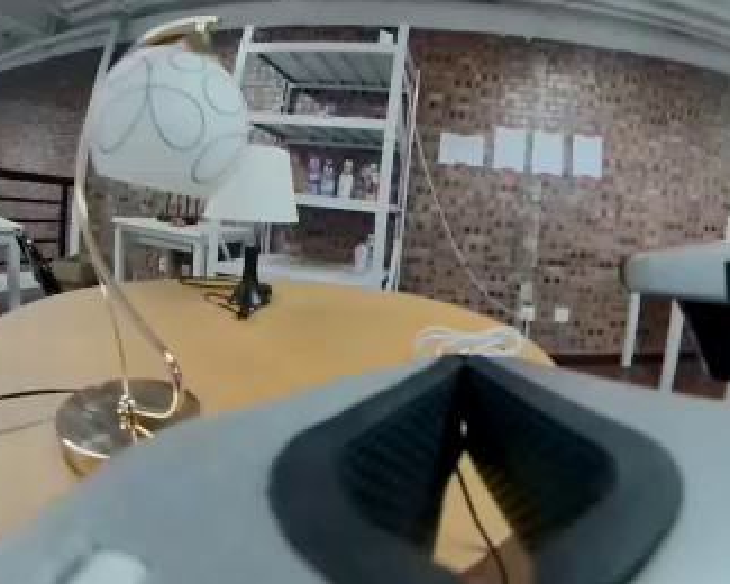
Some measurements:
How much is the distance from the surface at column 654, row 207 to the surface at column 558, row 95 in m? Leave out the unit. Answer: 1.06
What's the distance to the surface at column 522, row 306 from the camera position in m? Leave out the unit. Answer: 2.09
How much distance separates the camera from the lamp at column 165, row 126 in m? Leave out the unit. Answer: 0.19
